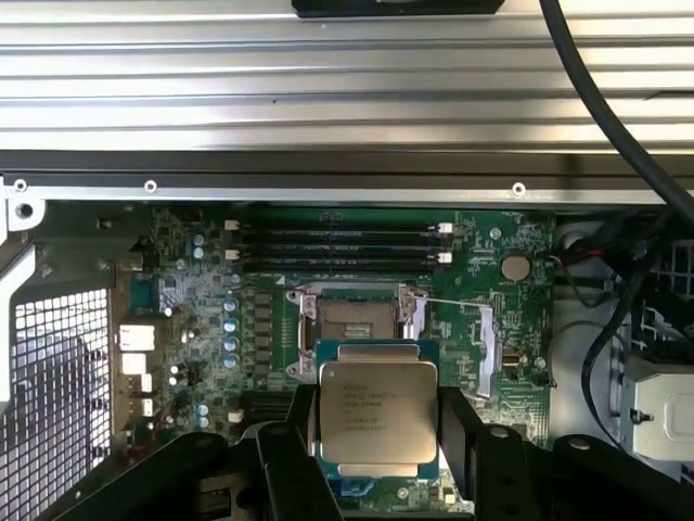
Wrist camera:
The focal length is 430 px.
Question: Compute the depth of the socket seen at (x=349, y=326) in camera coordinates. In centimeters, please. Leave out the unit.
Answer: 31.0

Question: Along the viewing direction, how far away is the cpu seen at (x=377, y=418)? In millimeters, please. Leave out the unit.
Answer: 138

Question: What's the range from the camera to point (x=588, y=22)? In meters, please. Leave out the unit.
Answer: 0.319

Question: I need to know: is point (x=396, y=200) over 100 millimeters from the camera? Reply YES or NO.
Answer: YES.

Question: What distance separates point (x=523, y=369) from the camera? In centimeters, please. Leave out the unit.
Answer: 31.4

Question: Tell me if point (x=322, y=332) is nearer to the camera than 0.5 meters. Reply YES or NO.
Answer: YES.

